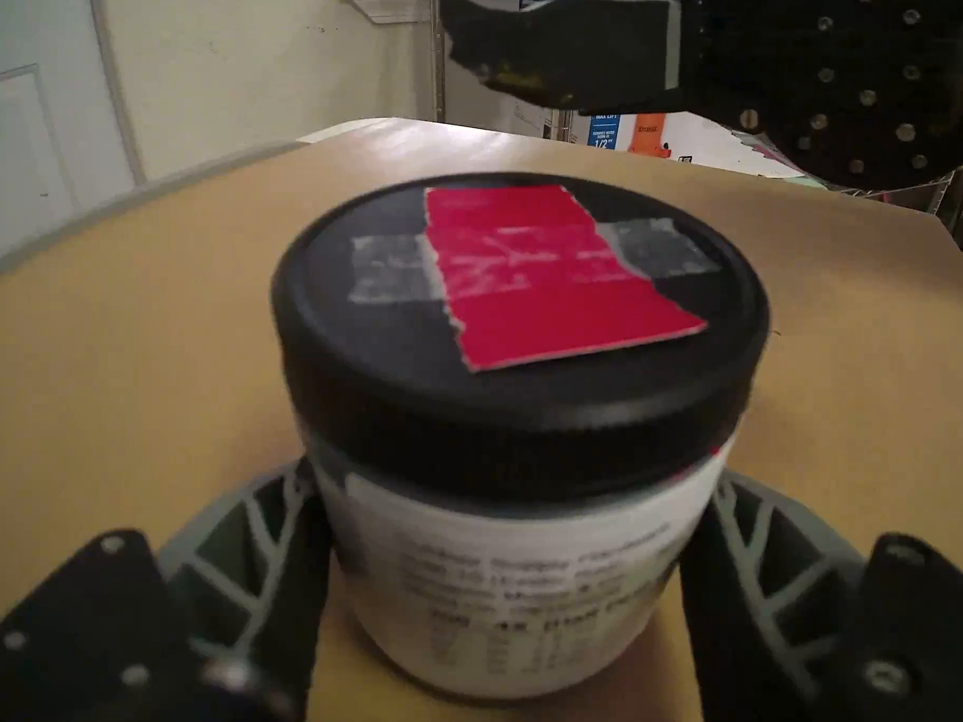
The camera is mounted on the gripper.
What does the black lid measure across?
approx. 63 mm
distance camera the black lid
approx. 55 mm
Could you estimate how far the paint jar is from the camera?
approx. 62 mm
